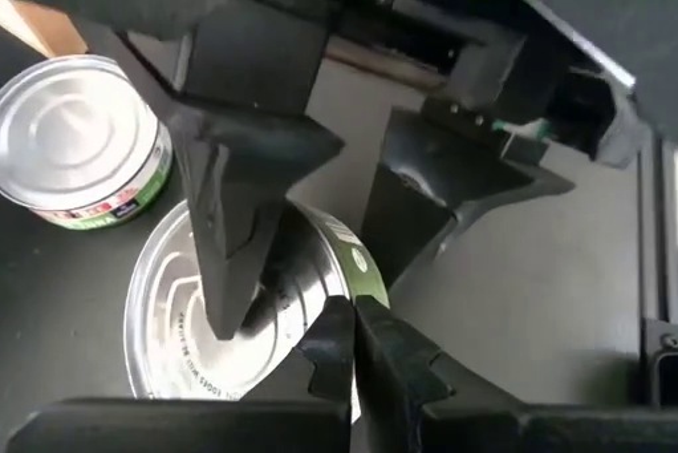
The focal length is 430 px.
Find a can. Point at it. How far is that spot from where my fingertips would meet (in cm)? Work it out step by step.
Where the fingertips would meet: at (340, 316), depth: about 11.0 cm
Can: at (74, 146), depth: about 20.2 cm
Ahead = object depth - fingertip depth = 20.2 - 11.0 = 9.2 cm
Right of the fingertips: about -11.7 cm
Down from the fingertips: about -6.4 cm
Straight-line distance = sqrt(ahead^2 + right^2 + down^2) = sqrt(9.2^2 + (-11.7)^2 + (-6.4)^2) = 16.2 cm
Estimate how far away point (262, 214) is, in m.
0.096
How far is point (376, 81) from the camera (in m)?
0.260
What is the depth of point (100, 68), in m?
0.214
